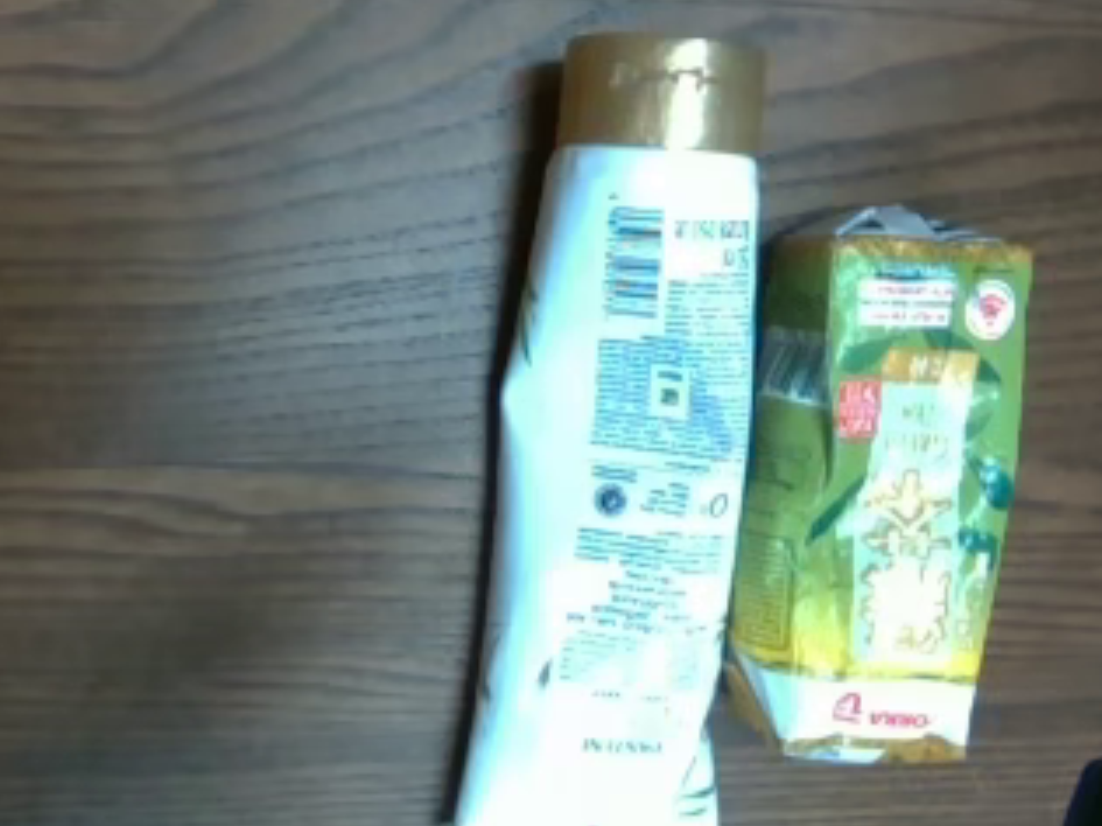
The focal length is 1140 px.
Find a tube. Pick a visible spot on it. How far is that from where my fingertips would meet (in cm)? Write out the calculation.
Where the fingertips would meet: pixel (433, 823), depth: about 9.5 cm
Tube: pixel (585, 796), depth: about 28.6 cm
Ahead = object depth - fingertip depth = 28.6 - 9.5 = 19.1 cm
Right of the fingertips: about 3.6 cm
Down from the fingertips: about 6.1 cm
Distance = sqrt(ahead^2 + right^2 + down^2) = sqrt(19.1^2 + 3.6^2 + 6.1^2) = 20.4 cm
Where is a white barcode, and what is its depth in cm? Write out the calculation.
Position in the image: (638, 225)
Edges: (630, 317), (637, 208)
Span in the image = sqrt((637 - 630)^2 + (317 - 208)^2) = 109 px
Actual span: about 2.5 cm
Depth = focal length * actual span / span in the image = 1140 * 2.5 / 109 = 26.1 cm
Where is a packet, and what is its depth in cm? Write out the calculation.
Position in the image: (886, 411)
Edges: (749, 472), (1014, 500)
Span in the image = sqrt((1014 - 749)^2 + (500 - 472)^2) = 266 px
Actual span: about 6.4 cm
Depth = focal length * actual span / span in the image = 1140 * 6.4 / 266 = 27.4 cm
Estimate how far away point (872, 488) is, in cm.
25.9
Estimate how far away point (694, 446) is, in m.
0.269
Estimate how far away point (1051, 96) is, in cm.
31.5
